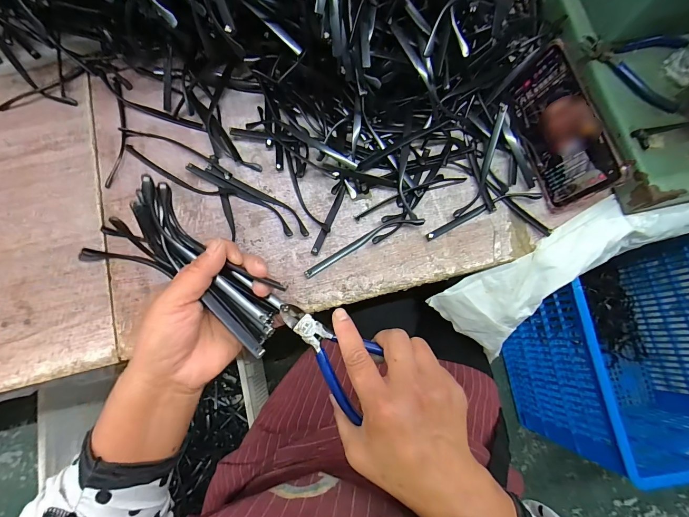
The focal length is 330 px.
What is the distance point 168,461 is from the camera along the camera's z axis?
0.25 m

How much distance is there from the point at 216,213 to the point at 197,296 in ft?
0.50

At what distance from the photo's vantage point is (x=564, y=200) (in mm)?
361

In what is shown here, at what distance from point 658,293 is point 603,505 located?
0.66 meters

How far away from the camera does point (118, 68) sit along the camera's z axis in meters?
0.40

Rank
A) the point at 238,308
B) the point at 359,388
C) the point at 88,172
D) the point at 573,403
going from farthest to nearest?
the point at 573,403 > the point at 88,172 > the point at 238,308 > the point at 359,388

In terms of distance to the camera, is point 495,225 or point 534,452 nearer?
point 495,225

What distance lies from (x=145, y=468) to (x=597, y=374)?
80.5 centimetres

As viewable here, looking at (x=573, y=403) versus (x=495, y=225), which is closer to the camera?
(x=495, y=225)

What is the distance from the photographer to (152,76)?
1.315 feet

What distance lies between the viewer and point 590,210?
0.38 metres

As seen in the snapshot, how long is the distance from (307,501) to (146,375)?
5.73 inches

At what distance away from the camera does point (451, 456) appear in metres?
0.22

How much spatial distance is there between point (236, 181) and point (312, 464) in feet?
1.03

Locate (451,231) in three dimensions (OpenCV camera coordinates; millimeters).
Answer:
(120, -30, 371)

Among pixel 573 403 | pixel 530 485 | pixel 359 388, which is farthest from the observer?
pixel 530 485

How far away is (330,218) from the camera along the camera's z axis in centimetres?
36.5

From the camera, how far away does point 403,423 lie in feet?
0.71

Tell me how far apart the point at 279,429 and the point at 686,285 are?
115.6cm

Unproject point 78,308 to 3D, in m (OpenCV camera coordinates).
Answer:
(-0.272, 0.051, 0.338)

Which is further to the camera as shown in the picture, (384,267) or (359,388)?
(384,267)

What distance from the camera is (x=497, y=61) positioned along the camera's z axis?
38.8 cm

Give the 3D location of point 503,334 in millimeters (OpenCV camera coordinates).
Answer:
(203, 96, 420)
